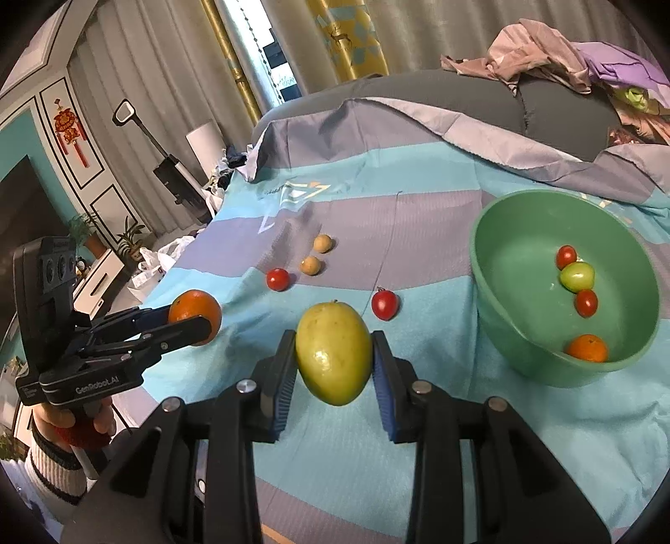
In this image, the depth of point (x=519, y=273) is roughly 0.229 m.
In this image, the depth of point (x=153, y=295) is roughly 0.453 m.
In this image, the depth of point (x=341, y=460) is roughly 0.162 m.
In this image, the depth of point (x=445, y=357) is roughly 0.182 m.
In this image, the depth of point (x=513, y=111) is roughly 0.375 m.
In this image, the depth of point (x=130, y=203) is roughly 1.830 m.
